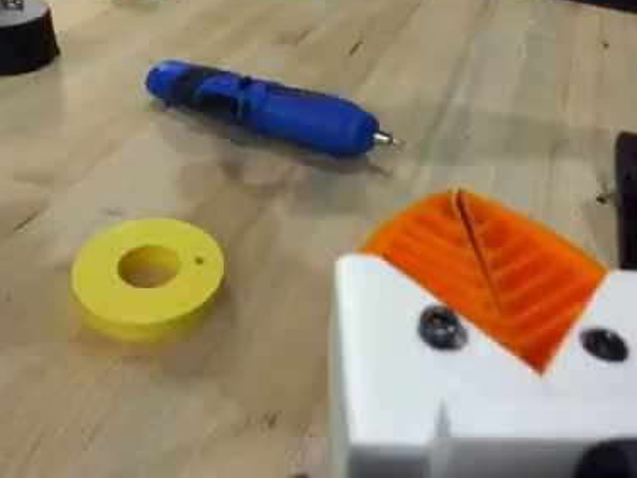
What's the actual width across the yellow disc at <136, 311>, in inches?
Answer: 3.3 inches
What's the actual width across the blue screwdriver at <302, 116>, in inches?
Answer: 1.7 inches
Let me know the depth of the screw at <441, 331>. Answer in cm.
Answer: 11.0 centimetres
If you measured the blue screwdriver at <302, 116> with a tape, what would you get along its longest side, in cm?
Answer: 21.6 centimetres
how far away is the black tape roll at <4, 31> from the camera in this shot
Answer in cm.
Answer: 54.8 centimetres
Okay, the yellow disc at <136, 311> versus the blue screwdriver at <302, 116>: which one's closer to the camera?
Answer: the yellow disc
